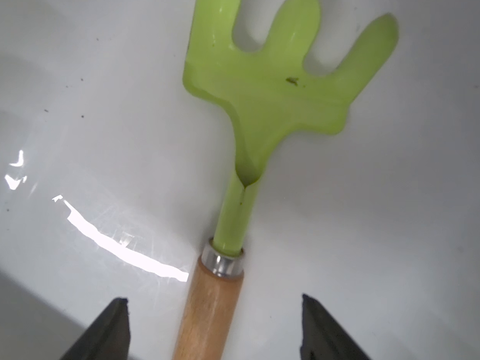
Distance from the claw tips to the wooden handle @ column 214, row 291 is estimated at 2.2 cm.
